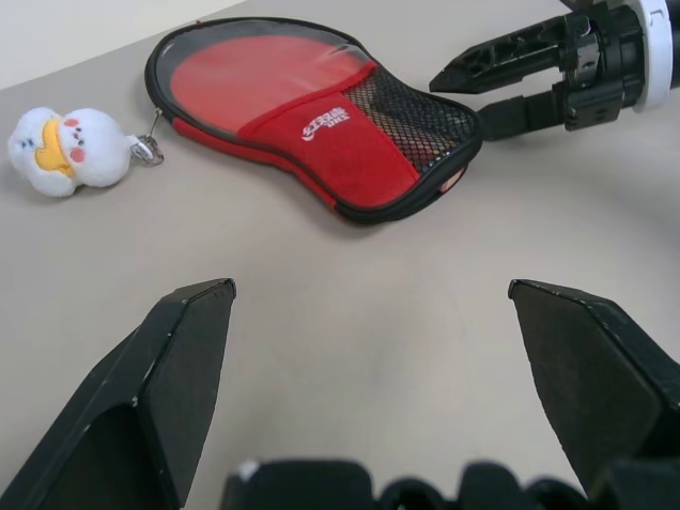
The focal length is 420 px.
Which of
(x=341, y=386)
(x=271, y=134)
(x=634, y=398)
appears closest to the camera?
(x=634, y=398)

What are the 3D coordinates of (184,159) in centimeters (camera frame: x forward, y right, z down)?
(28.8, -10.6, -6.5)

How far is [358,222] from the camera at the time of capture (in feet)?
0.834

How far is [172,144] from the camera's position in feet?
0.971

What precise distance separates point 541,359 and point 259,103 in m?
0.257

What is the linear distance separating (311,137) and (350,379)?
14.7 cm

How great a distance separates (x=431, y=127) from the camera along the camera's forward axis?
0.262m

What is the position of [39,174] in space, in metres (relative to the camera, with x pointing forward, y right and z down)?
(0.239, -0.172, -0.046)

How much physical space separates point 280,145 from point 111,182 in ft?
0.347

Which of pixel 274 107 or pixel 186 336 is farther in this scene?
pixel 274 107

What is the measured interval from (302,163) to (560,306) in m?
0.194

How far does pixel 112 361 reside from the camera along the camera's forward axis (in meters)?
0.064

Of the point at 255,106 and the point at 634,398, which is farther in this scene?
the point at 255,106

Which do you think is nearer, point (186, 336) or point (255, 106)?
point (186, 336)

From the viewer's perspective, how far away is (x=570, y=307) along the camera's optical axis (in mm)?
79

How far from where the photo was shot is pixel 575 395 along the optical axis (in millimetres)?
76

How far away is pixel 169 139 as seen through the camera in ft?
0.982

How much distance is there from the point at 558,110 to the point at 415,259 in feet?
0.423

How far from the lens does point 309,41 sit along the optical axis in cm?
35.4

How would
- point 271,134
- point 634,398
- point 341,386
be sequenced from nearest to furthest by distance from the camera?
point 634,398
point 341,386
point 271,134

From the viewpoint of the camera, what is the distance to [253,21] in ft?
1.244

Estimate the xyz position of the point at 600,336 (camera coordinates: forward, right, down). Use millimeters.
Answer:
(69, 43, 14)

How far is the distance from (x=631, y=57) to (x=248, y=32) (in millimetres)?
287
